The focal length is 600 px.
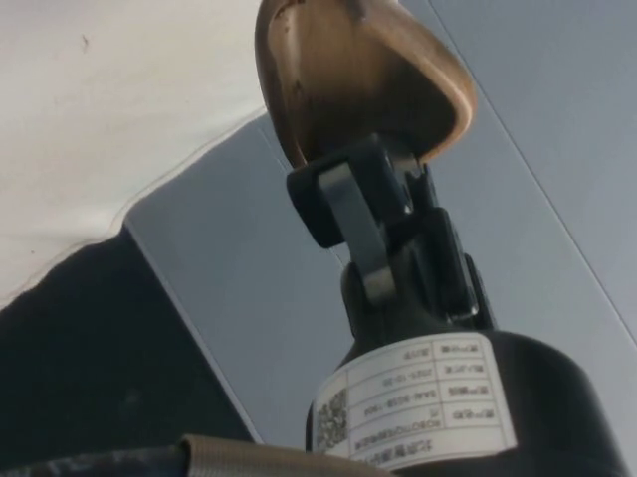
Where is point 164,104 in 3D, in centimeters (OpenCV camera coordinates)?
(-10.8, -10.1, 42.4)

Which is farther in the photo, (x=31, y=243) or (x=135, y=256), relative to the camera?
(x=135, y=256)

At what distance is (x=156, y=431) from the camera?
1.403 meters

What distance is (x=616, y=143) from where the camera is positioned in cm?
106.7

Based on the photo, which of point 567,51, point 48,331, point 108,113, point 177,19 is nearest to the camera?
point 177,19

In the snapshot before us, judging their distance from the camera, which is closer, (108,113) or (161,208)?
(108,113)

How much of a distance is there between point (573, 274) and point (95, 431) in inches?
42.35

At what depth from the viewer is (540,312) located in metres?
1.160

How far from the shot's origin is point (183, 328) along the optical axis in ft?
4.568

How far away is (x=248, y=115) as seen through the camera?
1.846 feet

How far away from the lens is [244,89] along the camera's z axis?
489 mm

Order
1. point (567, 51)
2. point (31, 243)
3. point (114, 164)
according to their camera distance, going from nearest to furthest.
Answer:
point (114, 164) < point (31, 243) < point (567, 51)

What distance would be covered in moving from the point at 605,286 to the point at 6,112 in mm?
1068

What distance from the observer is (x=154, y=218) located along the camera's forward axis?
1381 millimetres

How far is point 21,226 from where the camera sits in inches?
19.48

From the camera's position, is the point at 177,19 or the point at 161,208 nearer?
the point at 177,19

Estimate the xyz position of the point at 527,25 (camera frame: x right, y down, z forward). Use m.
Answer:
(0.364, -0.395, 1.076)

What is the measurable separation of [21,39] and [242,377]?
119.6cm

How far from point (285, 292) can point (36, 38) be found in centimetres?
107.0

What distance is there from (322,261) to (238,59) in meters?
0.876

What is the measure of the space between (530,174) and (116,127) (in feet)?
2.897

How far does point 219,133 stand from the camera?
563 mm

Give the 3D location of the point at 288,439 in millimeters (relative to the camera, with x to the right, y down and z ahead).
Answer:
(-73, 434, 1382)
